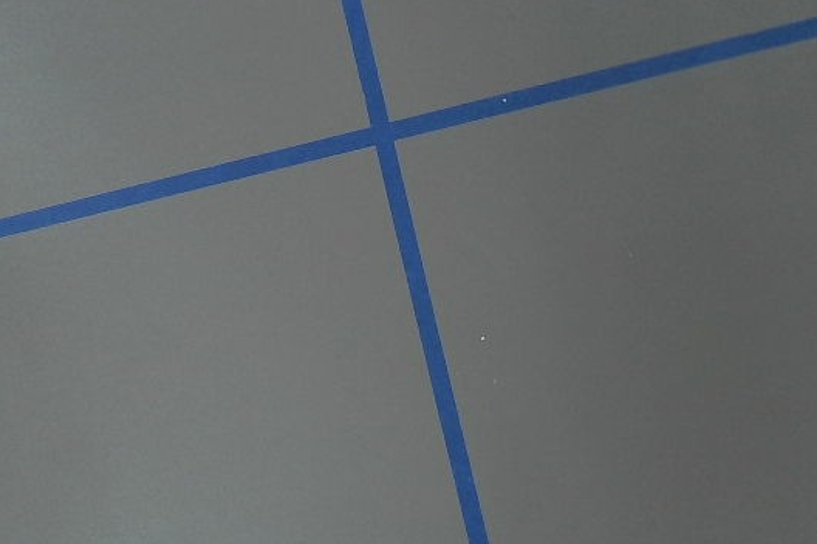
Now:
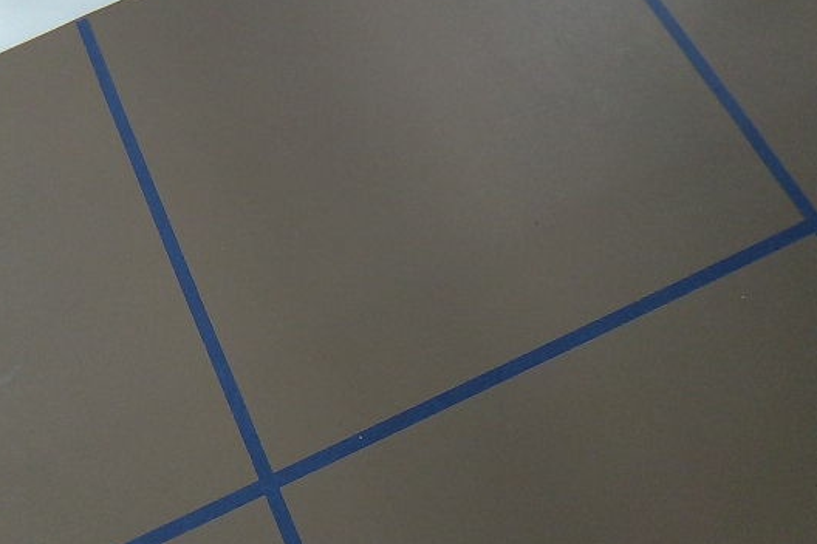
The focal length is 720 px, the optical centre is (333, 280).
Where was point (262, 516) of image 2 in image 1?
[367, 167]
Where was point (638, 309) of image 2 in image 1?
out of view
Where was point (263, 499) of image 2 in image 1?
[372, 150]
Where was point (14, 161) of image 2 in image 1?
out of view
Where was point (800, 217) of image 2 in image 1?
out of view
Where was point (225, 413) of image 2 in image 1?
[342, 39]
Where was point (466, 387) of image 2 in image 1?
[647, 64]
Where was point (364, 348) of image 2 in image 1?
out of view
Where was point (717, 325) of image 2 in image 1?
out of view
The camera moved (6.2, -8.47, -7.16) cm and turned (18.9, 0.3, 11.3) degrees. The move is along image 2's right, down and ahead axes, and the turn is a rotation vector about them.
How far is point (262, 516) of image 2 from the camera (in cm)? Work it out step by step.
In image 1: (367, 167)
Lens distortion: small
With the camera's turn undone = (367, 167) rotated by (-18.9, -0.3, -11.3) degrees = (364, 401)
Parallax in y = 401 - 516 = -115 px
Pixels from centre = 401 - 280 = 121 px
Depth = (focal length * move down - pixels from centre * move ahead) / parallax = (720 * (-8.47) - 121 * (-7.16)) / (-115) = (-6098.4 - (-866.36)) / (-115) = -5232.04 / (-115) = 45.5 cm
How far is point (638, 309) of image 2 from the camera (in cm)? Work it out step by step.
In image 1: out of view, so can't triangulate
Depth by eye ~ 47.2 cm
